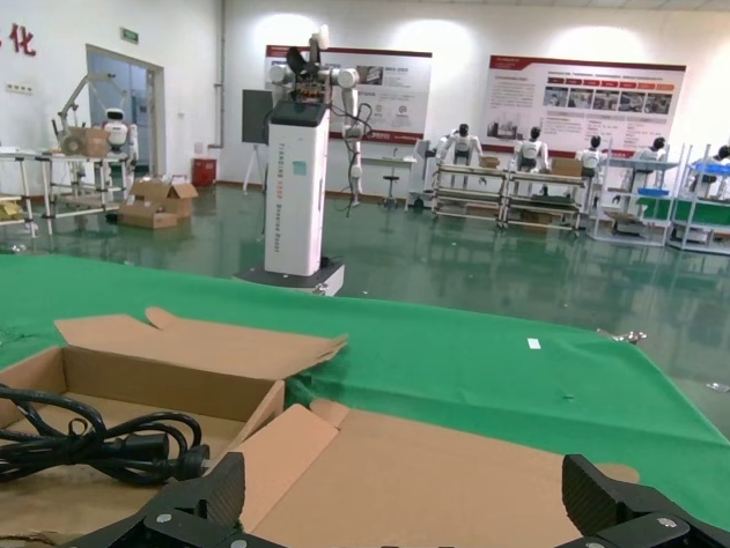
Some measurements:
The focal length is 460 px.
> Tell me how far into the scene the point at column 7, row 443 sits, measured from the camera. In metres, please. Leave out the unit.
0.385
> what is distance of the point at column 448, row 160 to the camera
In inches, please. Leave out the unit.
236.4
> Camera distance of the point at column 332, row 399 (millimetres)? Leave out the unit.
510
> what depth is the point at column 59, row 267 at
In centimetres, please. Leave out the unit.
87.1
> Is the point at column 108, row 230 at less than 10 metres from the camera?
yes
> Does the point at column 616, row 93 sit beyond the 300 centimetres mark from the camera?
yes
